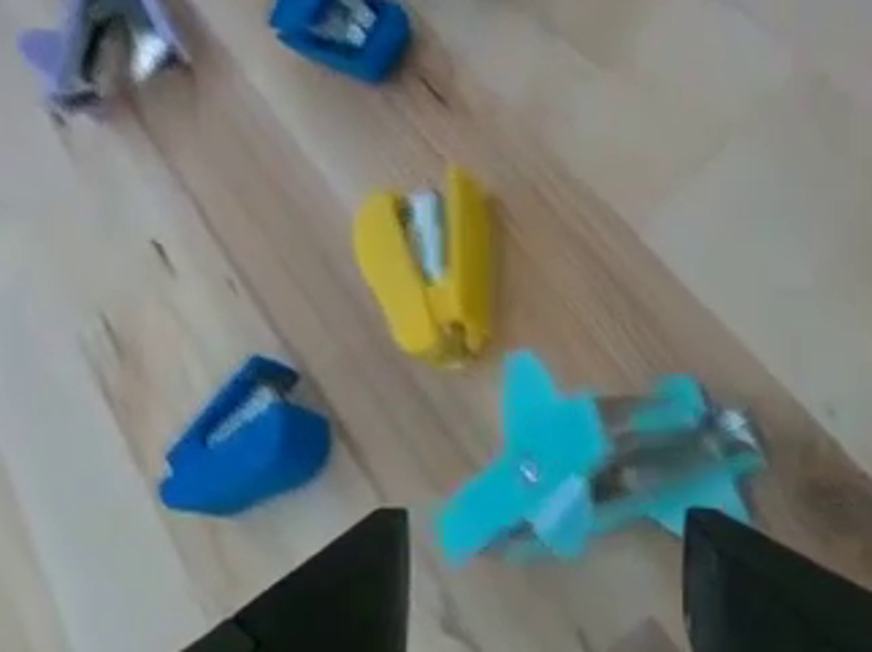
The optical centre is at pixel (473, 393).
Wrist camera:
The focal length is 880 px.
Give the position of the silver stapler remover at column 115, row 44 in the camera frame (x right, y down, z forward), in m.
[-0.109, -0.106, 0.266]

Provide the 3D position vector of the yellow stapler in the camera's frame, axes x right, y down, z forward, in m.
[-0.010, -0.033, 0.180]

